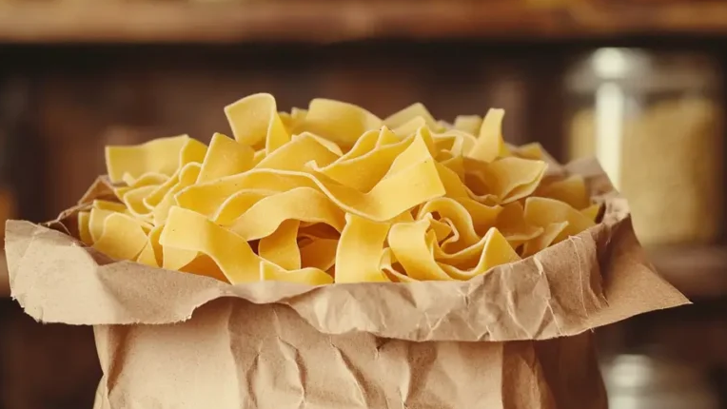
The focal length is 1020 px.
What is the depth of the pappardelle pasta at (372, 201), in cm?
40.3
